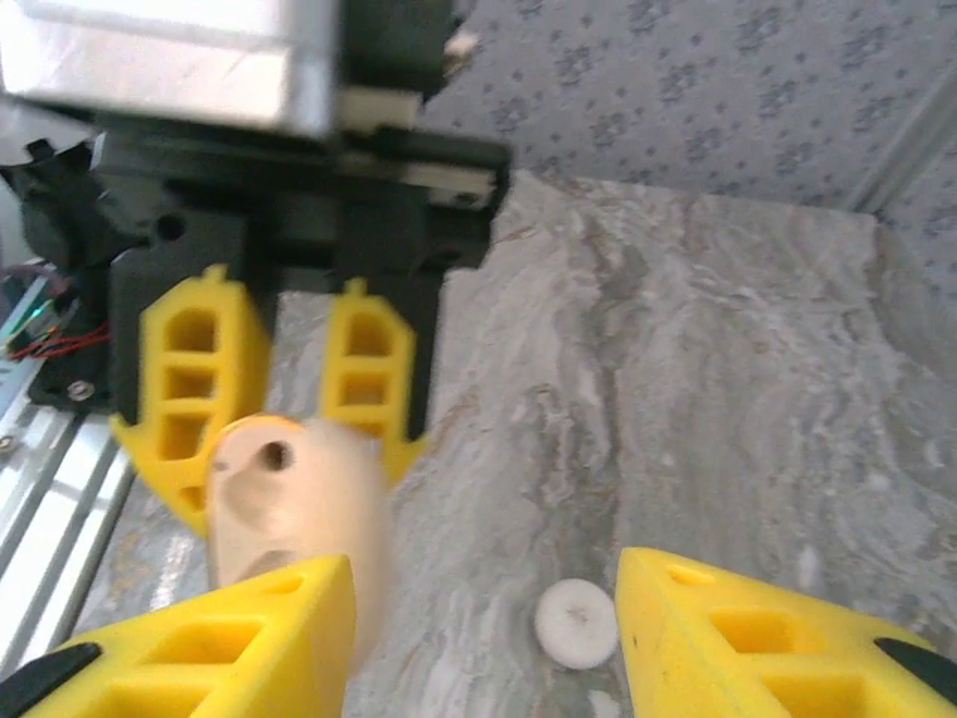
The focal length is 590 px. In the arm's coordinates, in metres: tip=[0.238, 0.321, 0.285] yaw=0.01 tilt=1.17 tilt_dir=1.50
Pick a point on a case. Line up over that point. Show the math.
Case: at (277, 501)
Going straight down, the gripper lands: below the image
Gap right in the image ≈ -0.040 m
Gap up in the image ≈ 0.021 m
Image right, in the arm's axes = (cos(yaw), sin(yaw)) = (cos(0.01), sin(0.01)) = (1.000, 0.010)
Image up, in the arm's axes = (-sin(yaw), cos(yaw)) = (-0.010, 1.000)
Move = gap right · image right + gap up · image up = -0.040 · (1.000, 0.010) + 0.021 · (-0.010, 1.000) = (-0.040, 0.021) m
New position = tip + move = (0.238, 0.321) + (-0.040, 0.021) = (0.198, 0.342) m
Length of the move = √((-0.040)² + 0.021²) = 0.045 m
Lined up before moving (within 0.02 m)? 0.045 ≥ 0.02, so no
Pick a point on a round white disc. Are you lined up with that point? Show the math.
Round white disc: at (576, 621)
Going straight down, the gripper lands: below the image
Gap right in the image ≈ 0.099 m
Gap up in the image ≈ 0.068 m
Image right, in the arm's axes = (cos(yaw), sin(yaw)) = (cos(0.01), sin(0.01)) = (1.000, 0.010)
Image up, in the arm's axes = (-sin(yaw), cos(yaw)) = (-0.010, 1.000)
Move = gap right · image right + gap up · image up = 0.099 · (1.000, 0.010) + 0.068 · (-0.010, 1.000) = (0.098, 0.069) m
New position = tip + move = (0.238, 0.321) + (0.098, 0.069) = (0.336, 0.390) m
Length of the move = √(0.098² + 0.069²) = 0.120 m
Lined up (within 0.02 m)? 0.120 ≥ 0.02, so no
